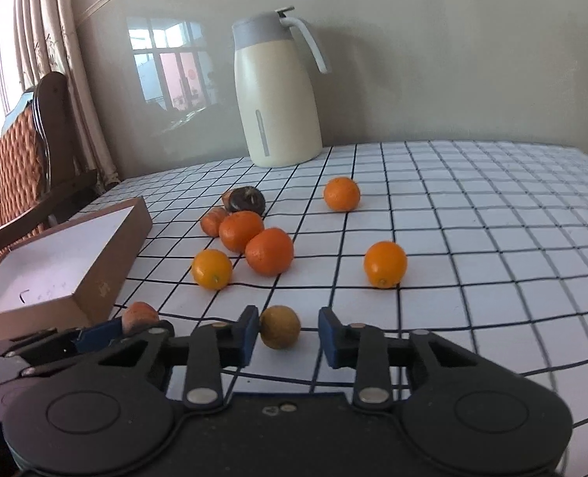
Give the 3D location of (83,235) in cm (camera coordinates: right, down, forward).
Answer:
(-31.8, -0.6, 35.8)

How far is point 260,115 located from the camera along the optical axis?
1.420ft

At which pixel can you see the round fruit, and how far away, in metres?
(279, 327), 0.161 metres

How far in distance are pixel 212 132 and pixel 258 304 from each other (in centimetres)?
52.5

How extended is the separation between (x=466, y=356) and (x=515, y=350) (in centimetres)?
10.5

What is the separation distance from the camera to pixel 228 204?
1.145 ft

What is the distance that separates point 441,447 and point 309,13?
61.6 centimetres

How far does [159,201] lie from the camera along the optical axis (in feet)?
1.519

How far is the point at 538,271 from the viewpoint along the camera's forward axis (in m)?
0.169

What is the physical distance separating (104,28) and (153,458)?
0.909 m

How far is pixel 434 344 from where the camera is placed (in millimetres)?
78

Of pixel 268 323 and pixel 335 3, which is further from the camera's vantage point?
pixel 335 3

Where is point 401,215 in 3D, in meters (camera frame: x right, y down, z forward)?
(0.108, -0.024, 0.281)

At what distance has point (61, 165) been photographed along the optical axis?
23.02 inches

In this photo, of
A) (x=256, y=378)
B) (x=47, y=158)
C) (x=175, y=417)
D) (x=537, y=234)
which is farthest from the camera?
(x=47, y=158)

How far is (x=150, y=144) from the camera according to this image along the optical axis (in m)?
0.669

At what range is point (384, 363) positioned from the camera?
6.9cm

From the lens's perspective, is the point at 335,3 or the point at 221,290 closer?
the point at 221,290
